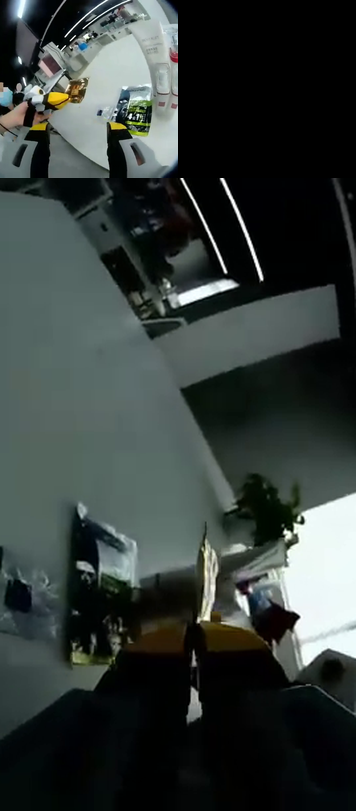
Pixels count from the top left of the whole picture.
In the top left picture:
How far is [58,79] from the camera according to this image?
57.9 cm

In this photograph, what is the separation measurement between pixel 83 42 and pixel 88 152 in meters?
3.379

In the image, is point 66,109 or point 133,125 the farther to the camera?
point 66,109

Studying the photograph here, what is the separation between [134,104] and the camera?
0.199 m

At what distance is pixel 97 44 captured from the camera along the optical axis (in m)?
2.379

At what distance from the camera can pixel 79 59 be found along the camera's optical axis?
3.440m

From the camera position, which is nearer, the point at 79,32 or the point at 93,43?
the point at 93,43

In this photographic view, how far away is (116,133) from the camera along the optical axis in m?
0.076

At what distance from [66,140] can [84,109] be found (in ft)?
0.499

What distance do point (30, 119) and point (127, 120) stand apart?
0.283 meters

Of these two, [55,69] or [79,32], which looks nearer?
[55,69]

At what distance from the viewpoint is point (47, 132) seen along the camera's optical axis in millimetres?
77

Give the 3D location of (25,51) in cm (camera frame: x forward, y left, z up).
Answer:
(51.5, 59.8, 37.3)

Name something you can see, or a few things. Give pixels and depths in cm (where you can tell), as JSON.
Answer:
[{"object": "small clear sachet", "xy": [106, 111]}, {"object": "white table", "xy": [108, 74], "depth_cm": 41.6}, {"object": "gold sachet", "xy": [77, 89], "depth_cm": 16.7}]

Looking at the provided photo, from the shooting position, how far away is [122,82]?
30.1 centimetres

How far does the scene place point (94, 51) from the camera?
2.580 meters

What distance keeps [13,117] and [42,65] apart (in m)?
0.718

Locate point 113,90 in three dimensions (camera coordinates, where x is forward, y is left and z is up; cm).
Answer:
(30.4, -9.7, -0.7)
